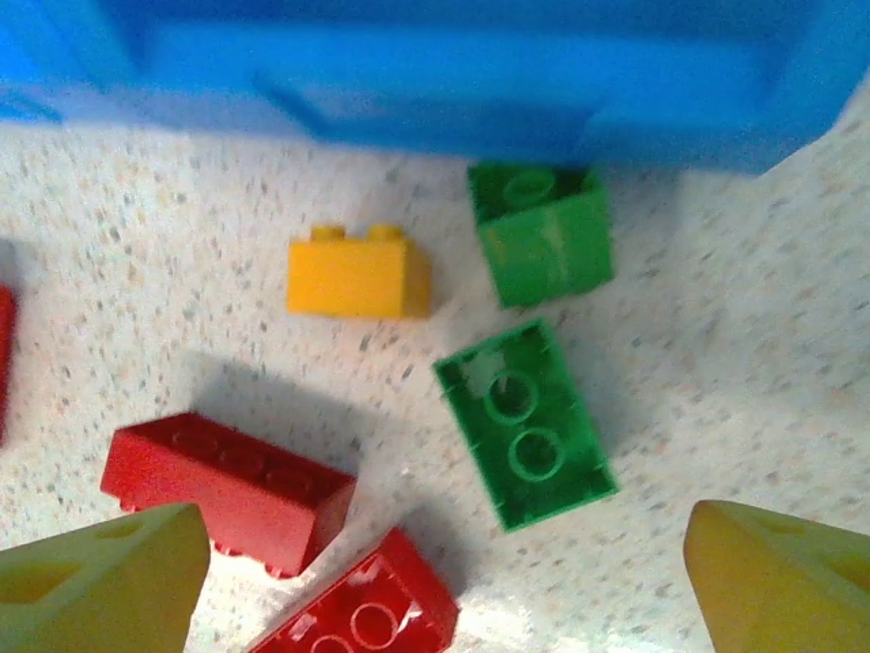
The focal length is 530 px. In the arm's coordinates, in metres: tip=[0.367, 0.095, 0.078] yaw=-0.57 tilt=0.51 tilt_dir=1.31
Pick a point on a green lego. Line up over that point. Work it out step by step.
Green lego: pixel (518, 407)
Going straight down, the gripper lands at: (474, 466)
Gap right in the image ~ 0.011 m
Gap up in the image ~ 0.016 m
Image right, in the arm's axes = (cos(yaw), sin(yaw)) = (cos(-0.57), sin(-0.57)) = (0.842, -0.540)
Image up, in the arm's axes = (-sin(yaw), cos(yaw)) = (0.540, 0.842)
Move = gap right * image right + gap up * image up = 0.011 * (0.842, -0.540) + 0.016 * (0.540, 0.842) = (0.018, 0.008) m
Target = tip + move = (0.367, 0.095) + (0.018, 0.008) = (0.385, 0.103) m
Distance to move = sqrt(0.018**2 + 0.008**2) = 0.01970 m
Lined up before moving (within 0.02 m)? 0.01970 < 0.02, so yes
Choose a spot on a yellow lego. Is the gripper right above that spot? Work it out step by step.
Yellow lego: pixel (375, 275)
Going straight down, the gripper lands at: (474, 466)
Gap right in the image ~ -0.024 m
Gap up in the image ~ 0.050 m
Image right, in the arm's axes = (cos(yaw), sin(yaw)) = (cos(-0.57), sin(-0.57)) = (0.842, -0.540)
Image up, in the arm's axes = (-sin(yaw), cos(yaw)) = (0.540, 0.842)
Move = gap right * image right + gap up * image up = -0.024 * (0.842, -0.540) + 0.050 * (0.540, 0.842) = (0.007, 0.055) m
Target = tip + move = (0.367, 0.095) + (0.007, 0.055) = (0.374, 0.150) m
Distance to move = sqrt(0.007**2 + 0.055**2) = 0.055 m
Lined up (within 0.02 m)? 0.055 >= 0.02, so no
